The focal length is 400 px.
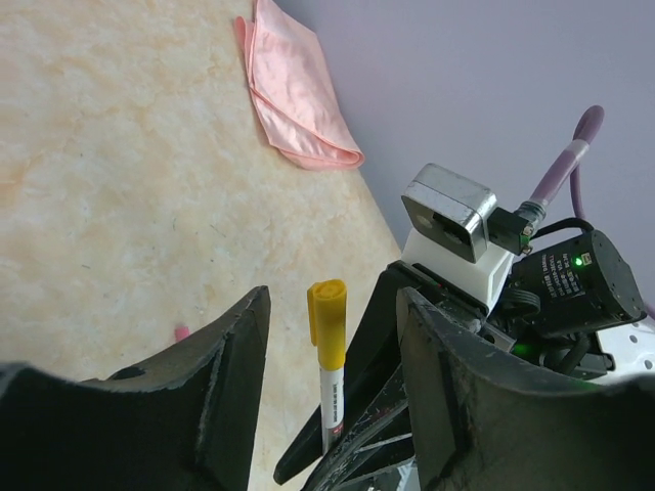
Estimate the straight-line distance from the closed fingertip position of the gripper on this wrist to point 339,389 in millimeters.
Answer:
44

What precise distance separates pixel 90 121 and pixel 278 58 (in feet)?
1.191

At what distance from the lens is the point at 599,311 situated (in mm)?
228

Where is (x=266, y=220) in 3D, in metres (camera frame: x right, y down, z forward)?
(-0.090, -0.035, 0.544)

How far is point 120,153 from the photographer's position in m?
0.411

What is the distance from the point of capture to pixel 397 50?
71.3 cm

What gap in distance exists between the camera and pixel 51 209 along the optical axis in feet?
1.141

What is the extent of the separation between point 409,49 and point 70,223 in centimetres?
60.5

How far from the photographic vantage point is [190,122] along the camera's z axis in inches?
19.47

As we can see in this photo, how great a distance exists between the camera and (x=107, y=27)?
444mm

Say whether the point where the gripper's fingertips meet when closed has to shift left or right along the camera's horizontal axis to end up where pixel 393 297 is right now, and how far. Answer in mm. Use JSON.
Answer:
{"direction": "right", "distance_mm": 32}

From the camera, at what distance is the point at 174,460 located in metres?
0.063

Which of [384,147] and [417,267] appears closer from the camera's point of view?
[417,267]

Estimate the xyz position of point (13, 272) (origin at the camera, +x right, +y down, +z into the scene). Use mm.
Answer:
(-253, 21, 314)

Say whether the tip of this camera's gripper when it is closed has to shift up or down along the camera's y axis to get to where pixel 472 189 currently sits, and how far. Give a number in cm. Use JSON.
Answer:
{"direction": "up", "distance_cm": 4.5}

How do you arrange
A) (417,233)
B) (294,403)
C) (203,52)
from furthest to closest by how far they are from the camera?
1. (203,52)
2. (294,403)
3. (417,233)

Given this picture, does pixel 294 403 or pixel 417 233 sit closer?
pixel 417 233

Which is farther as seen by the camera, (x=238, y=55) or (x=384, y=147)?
(x=384, y=147)

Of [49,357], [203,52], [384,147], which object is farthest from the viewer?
[384,147]

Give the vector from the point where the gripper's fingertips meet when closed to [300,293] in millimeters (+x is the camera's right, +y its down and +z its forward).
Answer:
(-46, 46, 406)

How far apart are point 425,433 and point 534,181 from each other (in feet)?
2.296

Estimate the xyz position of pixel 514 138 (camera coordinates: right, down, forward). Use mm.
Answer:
(311, -184, 680)

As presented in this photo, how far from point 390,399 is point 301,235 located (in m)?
0.407

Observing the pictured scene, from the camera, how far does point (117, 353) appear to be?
354mm

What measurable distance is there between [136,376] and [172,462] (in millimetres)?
17

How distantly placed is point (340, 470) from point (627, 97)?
66.4cm

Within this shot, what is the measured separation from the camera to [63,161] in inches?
14.44
